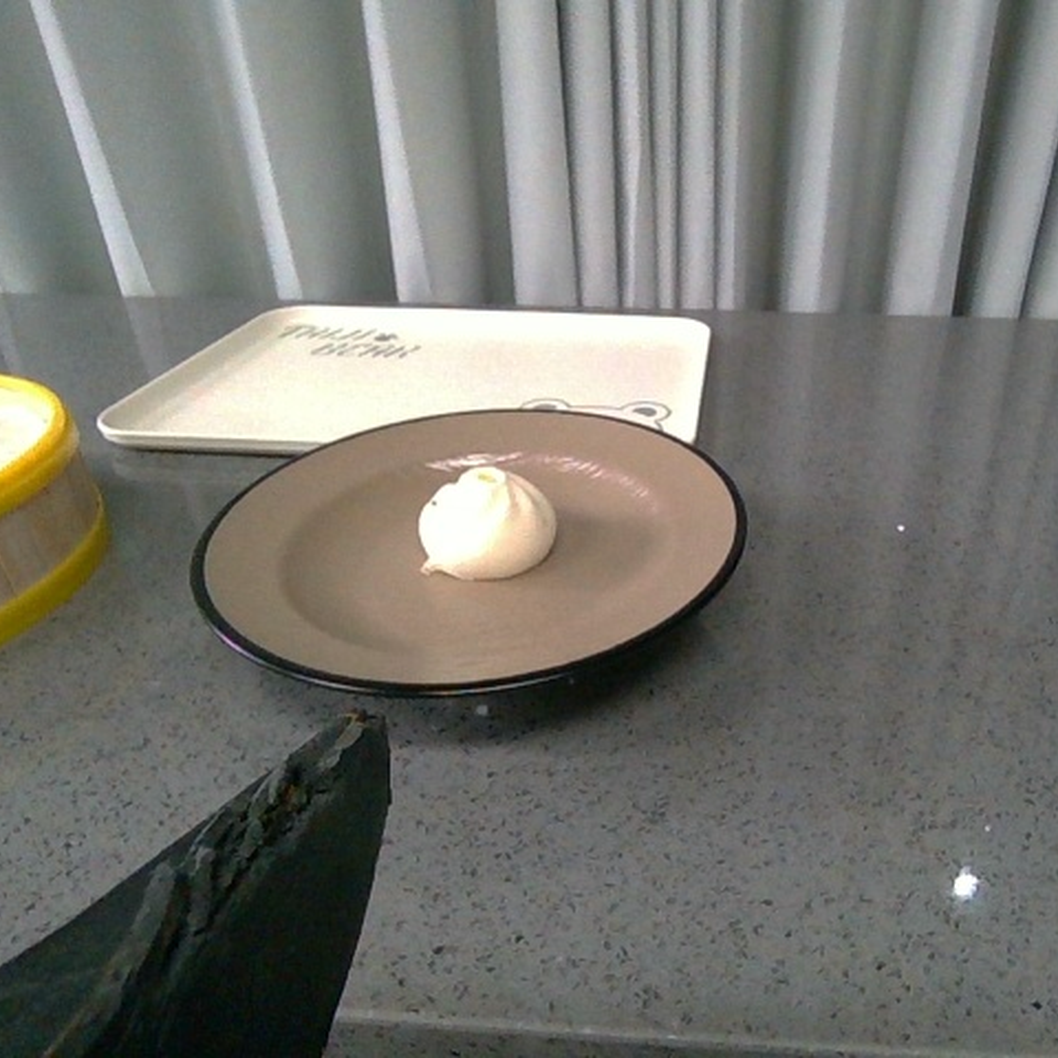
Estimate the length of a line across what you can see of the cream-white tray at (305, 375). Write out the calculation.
Physical span ~ 38.3 cm
Edge pixels: (155, 380), (702, 380)
Span in pixels = 702 - 155 = 547 px
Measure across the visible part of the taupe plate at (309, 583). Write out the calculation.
Physical span ~ 21.6 cm
Edge pixels: (192, 583), (744, 522)
Span in pixels = sqrt((744 - 192)**2 + (583 - 522)**2) = 555 px
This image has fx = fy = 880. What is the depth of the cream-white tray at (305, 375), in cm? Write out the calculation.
Distance = focal length * physical span / span in pixels = 880 * 38.3 / 547 = 61.6 cm
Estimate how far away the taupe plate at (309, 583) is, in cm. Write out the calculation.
Distance = focal length * physical span / span in pixels = 880 * 21.6 / 555 = 34.2 cm
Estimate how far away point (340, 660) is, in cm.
29.8
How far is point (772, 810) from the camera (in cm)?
29.5
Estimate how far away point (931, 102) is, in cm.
70.9
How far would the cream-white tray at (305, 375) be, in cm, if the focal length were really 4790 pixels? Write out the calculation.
Distance = focal length * physical span / span in pixels = 4790 * 38.3 / 547 = 335.4 cm
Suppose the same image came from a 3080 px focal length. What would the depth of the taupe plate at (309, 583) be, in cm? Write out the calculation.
Distance = focal length * physical span / span in pixels = 3080 * 21.6 / 555 = 119.9 cm
